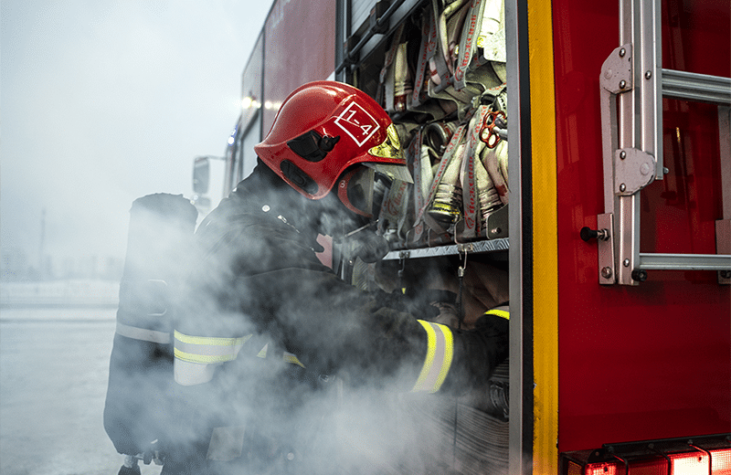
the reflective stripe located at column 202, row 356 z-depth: 102.7 cm
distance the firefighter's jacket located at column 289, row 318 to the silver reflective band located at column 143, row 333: 53.2 cm
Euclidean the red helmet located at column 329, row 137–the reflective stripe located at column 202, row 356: 54.3 cm
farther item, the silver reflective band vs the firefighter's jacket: the silver reflective band
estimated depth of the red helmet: 120.0 cm
